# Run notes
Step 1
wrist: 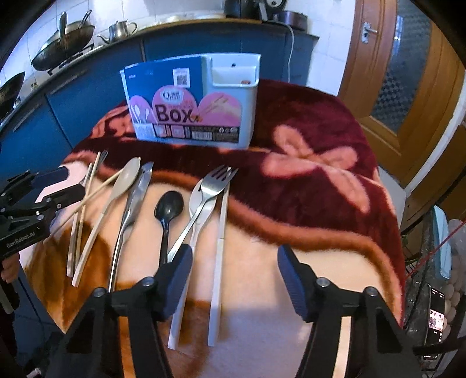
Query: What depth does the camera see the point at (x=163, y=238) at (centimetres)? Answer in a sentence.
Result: The z-distance from the camera to the point at (x=163, y=238) is 14.5 cm.
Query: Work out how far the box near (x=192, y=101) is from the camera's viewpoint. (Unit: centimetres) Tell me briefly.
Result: The camera depth at the box near (x=192, y=101) is 17.9 cm.
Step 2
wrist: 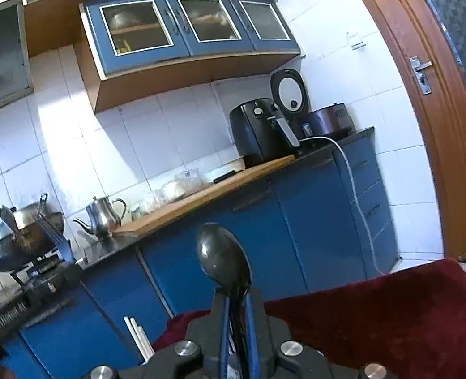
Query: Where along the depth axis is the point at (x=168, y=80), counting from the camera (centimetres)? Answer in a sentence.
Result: The point at (x=168, y=80) lies at roughly 113.9 cm from the camera.
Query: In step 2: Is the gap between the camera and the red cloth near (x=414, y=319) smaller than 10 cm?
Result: no
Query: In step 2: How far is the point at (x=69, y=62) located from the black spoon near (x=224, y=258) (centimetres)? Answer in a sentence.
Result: distance from the point at (x=69, y=62) to the black spoon near (x=224, y=258) is roughly 136.2 cm
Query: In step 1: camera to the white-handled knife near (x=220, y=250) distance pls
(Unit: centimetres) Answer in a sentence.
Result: From the lens, the white-handled knife near (x=220, y=250) is about 14.3 cm away.
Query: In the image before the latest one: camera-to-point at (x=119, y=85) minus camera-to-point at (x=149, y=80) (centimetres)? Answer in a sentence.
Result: Subtracting the depth of the point at (x=149, y=80) from that of the point at (x=119, y=85) gives 27.3 cm.
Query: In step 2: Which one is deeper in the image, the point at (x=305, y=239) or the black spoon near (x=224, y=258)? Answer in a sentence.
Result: For the black spoon near (x=224, y=258) versus the point at (x=305, y=239), the deeper object is the point at (x=305, y=239).
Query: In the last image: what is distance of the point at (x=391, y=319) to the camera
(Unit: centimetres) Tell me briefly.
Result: The camera depth at the point at (x=391, y=319) is 29.8 cm.
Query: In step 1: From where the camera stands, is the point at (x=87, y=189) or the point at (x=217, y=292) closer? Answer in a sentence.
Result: Between the point at (x=87, y=189) and the point at (x=217, y=292), the one that comes first in depth is the point at (x=217, y=292).
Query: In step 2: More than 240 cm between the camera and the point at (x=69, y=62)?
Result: no
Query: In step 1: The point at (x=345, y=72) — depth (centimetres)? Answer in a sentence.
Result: The photo places the point at (x=345, y=72) at a depth of 84.0 cm.
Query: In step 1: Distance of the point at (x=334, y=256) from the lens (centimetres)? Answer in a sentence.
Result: The point at (x=334, y=256) lies at roughly 13.8 cm from the camera.
